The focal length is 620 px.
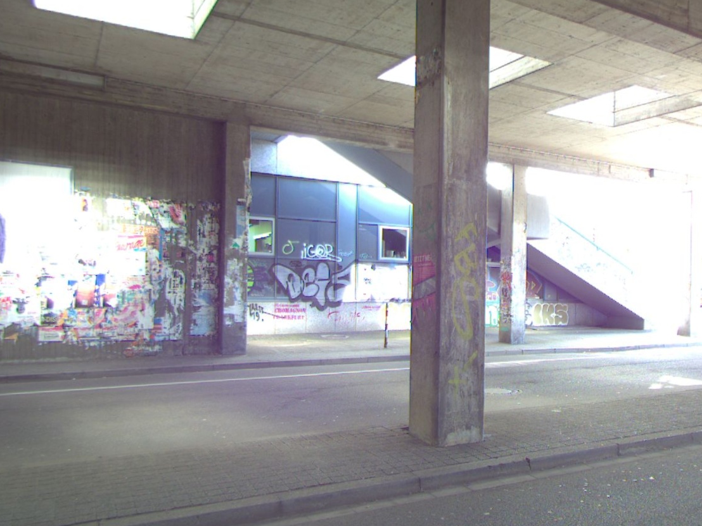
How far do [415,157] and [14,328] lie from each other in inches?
349

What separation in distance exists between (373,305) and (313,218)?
293 centimetres

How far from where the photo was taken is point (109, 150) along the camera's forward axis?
12.1 metres

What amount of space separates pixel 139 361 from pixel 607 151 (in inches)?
489

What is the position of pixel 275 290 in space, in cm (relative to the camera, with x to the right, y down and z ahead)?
(-193, 70, 1691)

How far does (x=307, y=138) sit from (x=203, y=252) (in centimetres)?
570

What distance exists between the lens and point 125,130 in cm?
1226

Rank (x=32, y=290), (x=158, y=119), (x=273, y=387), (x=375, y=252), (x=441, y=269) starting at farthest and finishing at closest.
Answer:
(x=375, y=252) > (x=158, y=119) > (x=32, y=290) > (x=273, y=387) > (x=441, y=269)

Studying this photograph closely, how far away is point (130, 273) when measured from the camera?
40.1 feet

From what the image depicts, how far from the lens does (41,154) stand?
38.3 feet

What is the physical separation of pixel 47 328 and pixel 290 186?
725cm

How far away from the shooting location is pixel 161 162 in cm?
1247

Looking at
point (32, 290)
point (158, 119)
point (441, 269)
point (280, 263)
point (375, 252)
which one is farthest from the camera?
point (375, 252)

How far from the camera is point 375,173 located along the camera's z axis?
16.3 m

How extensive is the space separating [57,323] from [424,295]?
28.5 feet

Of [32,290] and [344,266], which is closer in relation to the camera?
[32,290]

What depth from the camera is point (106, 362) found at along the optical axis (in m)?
11.0

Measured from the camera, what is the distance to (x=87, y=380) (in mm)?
9991

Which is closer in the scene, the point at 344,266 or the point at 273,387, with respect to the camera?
the point at 273,387

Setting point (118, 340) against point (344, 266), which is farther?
point (344, 266)

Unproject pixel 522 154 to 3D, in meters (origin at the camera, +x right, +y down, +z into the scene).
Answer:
(4.40, -2.67, 15.65)

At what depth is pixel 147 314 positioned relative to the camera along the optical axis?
12.4 metres

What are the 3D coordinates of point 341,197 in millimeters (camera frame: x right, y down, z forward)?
(-217, -1739, 17682)
